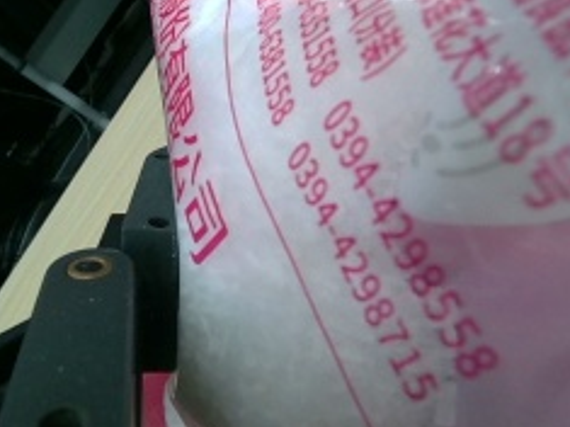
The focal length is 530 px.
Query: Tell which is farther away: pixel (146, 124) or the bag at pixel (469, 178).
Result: pixel (146, 124)
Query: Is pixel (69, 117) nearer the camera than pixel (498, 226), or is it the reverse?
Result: pixel (498, 226)
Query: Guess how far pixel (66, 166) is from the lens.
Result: approx. 170.9cm
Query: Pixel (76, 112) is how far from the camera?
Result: approx. 165.6cm
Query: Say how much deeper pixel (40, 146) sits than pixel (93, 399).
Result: approx. 162.2cm
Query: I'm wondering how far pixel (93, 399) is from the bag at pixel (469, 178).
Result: approx. 4.6cm
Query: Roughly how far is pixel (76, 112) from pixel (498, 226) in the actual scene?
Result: approx. 178.1cm
